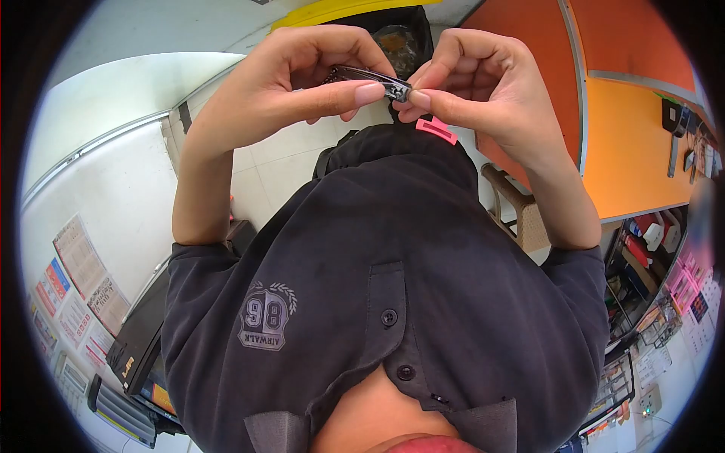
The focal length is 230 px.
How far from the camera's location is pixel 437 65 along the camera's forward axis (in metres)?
0.101

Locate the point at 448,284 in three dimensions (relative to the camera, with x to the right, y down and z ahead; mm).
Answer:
(52, 42, 160)

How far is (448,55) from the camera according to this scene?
9.7 cm

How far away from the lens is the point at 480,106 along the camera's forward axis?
10.0cm

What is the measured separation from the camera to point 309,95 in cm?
9.4

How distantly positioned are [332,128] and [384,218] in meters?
1.188

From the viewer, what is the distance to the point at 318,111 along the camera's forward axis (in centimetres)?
9.9

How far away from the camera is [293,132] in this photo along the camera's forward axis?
3.984 feet

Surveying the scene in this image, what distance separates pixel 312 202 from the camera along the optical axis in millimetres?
222

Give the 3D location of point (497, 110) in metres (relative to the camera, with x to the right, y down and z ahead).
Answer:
(0.064, -0.062, 0.100)

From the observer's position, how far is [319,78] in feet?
0.403

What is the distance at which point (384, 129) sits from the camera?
13.59 inches

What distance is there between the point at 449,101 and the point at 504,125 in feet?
0.107

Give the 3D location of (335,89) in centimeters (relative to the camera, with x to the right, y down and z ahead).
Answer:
(-2.0, -6.6, 9.5)
